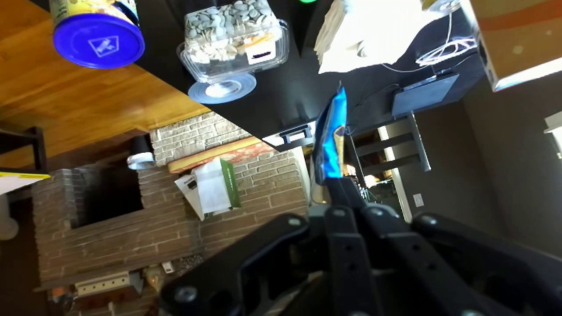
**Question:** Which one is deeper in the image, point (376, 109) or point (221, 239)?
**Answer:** point (221, 239)

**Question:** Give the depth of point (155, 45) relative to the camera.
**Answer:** 2.0ft

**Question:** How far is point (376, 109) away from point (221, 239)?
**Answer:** 5.9ft

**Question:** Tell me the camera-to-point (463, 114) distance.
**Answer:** 9.4ft

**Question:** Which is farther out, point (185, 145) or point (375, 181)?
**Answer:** point (375, 181)

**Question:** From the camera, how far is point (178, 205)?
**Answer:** 8.8ft

